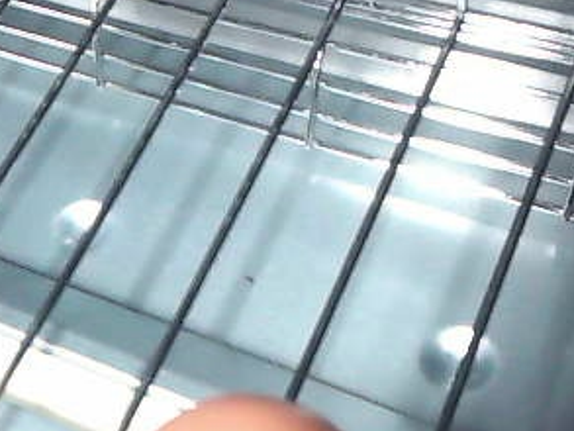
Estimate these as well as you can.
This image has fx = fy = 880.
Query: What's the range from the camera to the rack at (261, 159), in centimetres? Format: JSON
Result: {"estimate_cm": 22.3}
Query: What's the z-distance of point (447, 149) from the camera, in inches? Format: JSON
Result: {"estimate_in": 9.1}
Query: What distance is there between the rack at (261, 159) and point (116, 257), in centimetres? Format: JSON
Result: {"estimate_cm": 4.5}
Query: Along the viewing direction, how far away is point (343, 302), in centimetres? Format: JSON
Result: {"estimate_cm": 21.0}
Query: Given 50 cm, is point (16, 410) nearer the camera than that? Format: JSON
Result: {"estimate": true}
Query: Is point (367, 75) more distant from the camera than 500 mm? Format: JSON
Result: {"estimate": false}
